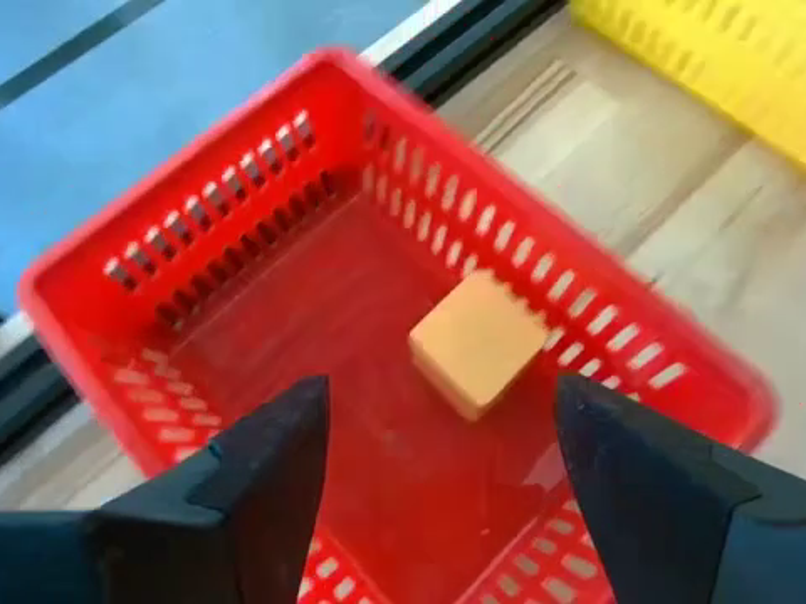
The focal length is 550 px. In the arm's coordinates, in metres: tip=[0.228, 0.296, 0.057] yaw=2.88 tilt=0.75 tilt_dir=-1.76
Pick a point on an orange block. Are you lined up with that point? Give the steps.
Orange block: at (479, 343)
Spot straight below the gripper: (447, 450)
Gap right in the picture ≈ 0.009 m
Gap up in the picture ≈ 0.024 m
Picture right, in the arm's axes = (cos(yaw), sin(yaw)) = (cos(2.88), sin(2.88)) = (-0.966, 0.259)
Picture up, in the arm's axes = (-sin(yaw), cos(yaw)) = (-0.259, -0.966)
Move = gap right × picture right + gap up × picture up = 0.009 × (-0.966, 0.259) + 0.024 × (-0.259, -0.966) = (-0.015, -0.021) m
New position = tip + move = (0.228, 0.296) + (-0.015, -0.021) = (0.213, 0.275) m
Distance to move = √((-0.015)² + (-0.021)²) = 0.026 m
Lined up (within 0.02 m)? 0.026 ≥ 0.02, so no
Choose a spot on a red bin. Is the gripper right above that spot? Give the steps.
Red bin: at (197, 252)
Spot straight below the gripper: (447, 450)
Gap right in the picture ≈ -0.078 m
Gap up in the picture ≈ 0.058 m
Picture right, in the arm's axes = (cos(yaw), sin(yaw)) = (cos(2.88), sin(2.88)) = (-0.966, 0.259)
Picture up, in the arm's axes = (-sin(yaw), cos(yaw)) = (-0.259, -0.966)
Move = gap right × picture right + gap up × picture up = -0.078 × (-0.966, 0.259) + 0.058 × (-0.259, -0.966) = (0.060, -0.076) m
New position = tip + move = (0.228, 0.296) + (0.060, -0.076) = (0.288, 0.220) m
Distance to move = √(0.060² + (-0.076)²) = 0.097 m
Lined up (within 0.02 m)? 0.097 ≥ 0.02, so no
